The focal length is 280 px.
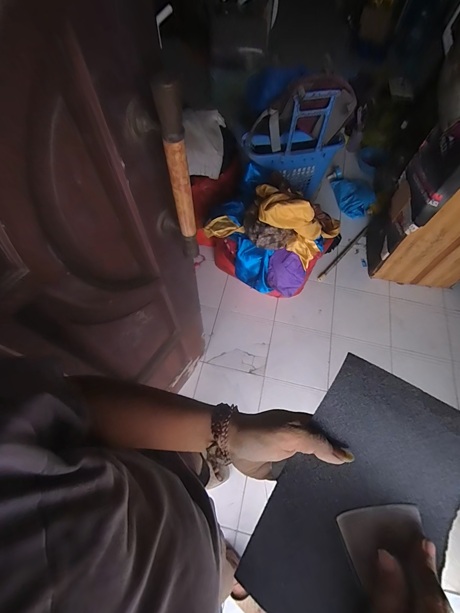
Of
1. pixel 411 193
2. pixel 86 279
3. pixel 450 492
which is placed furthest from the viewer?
pixel 411 193

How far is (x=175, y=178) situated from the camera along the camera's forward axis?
15.03 inches

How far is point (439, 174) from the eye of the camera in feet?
3.643

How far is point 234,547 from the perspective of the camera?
102.1cm

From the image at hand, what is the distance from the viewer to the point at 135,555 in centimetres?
21.5

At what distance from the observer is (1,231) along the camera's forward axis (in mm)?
297

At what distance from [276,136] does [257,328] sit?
2.805ft

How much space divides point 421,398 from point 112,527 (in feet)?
0.909

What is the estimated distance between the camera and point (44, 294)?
0.380 metres

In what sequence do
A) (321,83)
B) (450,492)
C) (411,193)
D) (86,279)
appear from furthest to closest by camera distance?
1. (411,193)
2. (321,83)
3. (86,279)
4. (450,492)

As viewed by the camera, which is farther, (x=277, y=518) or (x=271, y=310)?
(x=271, y=310)

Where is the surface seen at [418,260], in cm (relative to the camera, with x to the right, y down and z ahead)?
(95.9, -23.2, 142.0)

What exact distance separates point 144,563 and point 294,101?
130.8cm

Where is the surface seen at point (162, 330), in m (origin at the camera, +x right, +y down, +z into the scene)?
(-0.185, 0.065, 0.762)

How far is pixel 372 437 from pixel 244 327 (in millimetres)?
1162

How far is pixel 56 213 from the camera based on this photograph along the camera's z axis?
0.347m

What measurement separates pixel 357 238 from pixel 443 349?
30.05 inches

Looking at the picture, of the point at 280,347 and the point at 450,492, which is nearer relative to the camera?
the point at 450,492

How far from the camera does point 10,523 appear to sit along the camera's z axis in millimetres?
159

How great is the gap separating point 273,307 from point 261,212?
0.568m

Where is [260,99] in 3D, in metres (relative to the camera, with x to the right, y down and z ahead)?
(0.132, -0.886, 1.194)

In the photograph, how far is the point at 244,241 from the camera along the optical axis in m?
1.140
